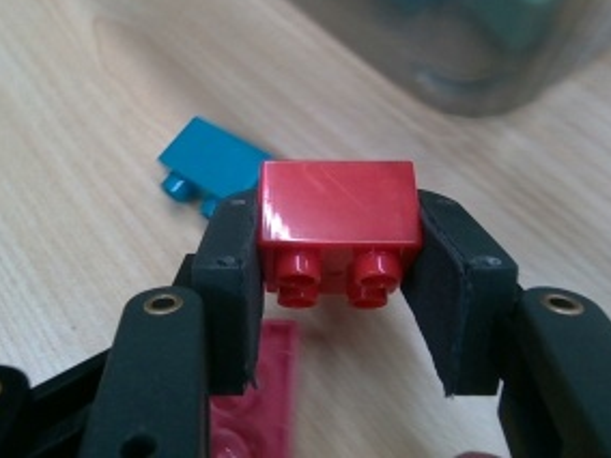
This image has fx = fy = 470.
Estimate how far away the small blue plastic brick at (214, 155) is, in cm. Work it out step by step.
True size ≈ 2.5 cm
Edge pixels: (191, 201), (228, 131)
Size in the image = √((228 - 191)² + (201 - 131)²) = 79 px
Depth = focal length · true size / size in the image = 470 · 2.5 / 79 = 14.9 cm
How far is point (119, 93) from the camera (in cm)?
17.6
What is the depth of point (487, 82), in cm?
15.6
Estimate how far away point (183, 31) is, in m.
0.188
